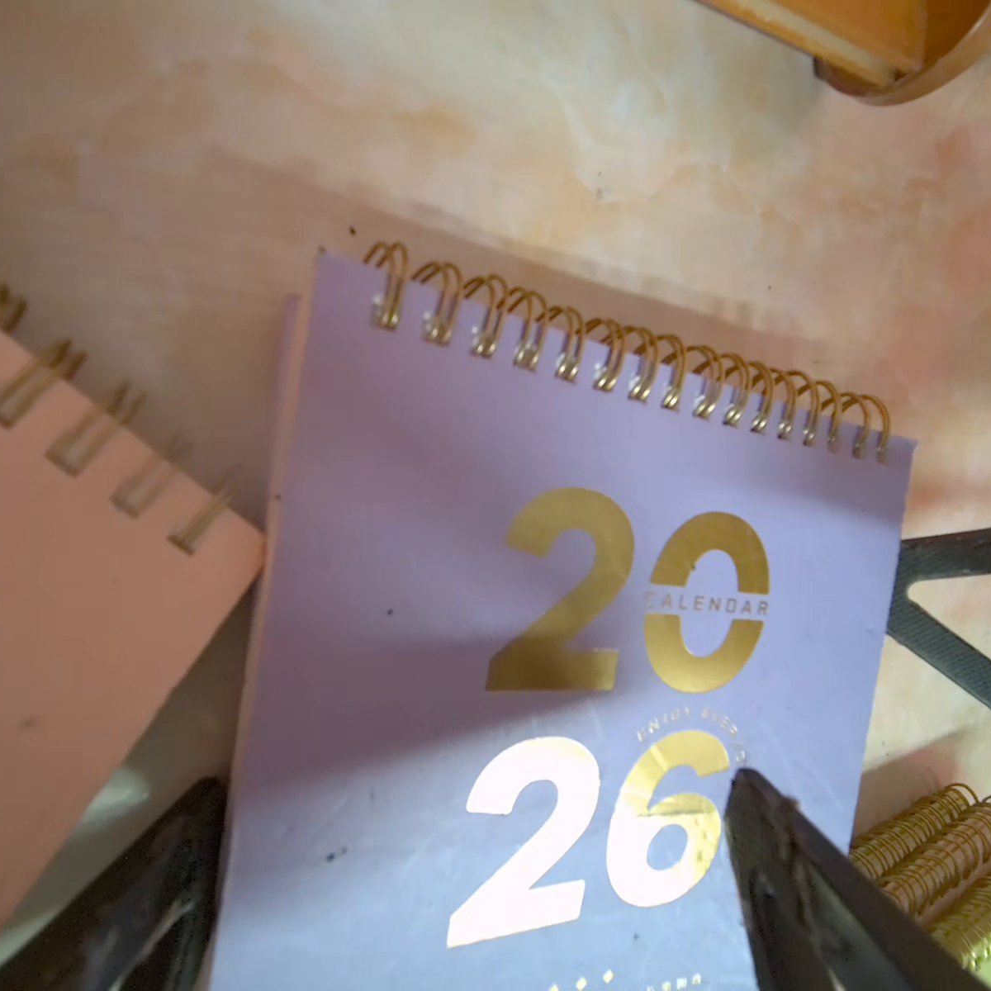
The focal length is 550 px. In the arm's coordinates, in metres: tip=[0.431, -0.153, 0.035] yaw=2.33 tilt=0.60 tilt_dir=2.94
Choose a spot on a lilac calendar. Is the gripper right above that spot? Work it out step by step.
Lilac calendar: at (586, 518)
Where the gripper would land: (456, 781)
Offset right in the picture ≈ 0.027 m
Offset up in the picture ≈ 0.043 m
Picture right, in the arm's axes = (cos(yaw), sin(yaw)) = (cos(2.33), sin(2.33)) = (-0.688, 0.725)
Picture up, in the arm's axes = (-sin(yaw), cos(yaw)) = (-0.725, -0.688)
Move = offset right * picture right + offset up * picture up = 0.027 * (-0.688, 0.725) + 0.043 * (-0.725, -0.688) = (-0.050, -0.010) m
Goal = tip + move = (0.431, -0.153) + (-0.050, -0.010) = (0.381, -0.163) m
Distance to move = sqrt((-0.050)^2 + (-0.010)^2) = 0.051 m
Lined up (within 0.02 m)? 0.051 >= 0.02, so no
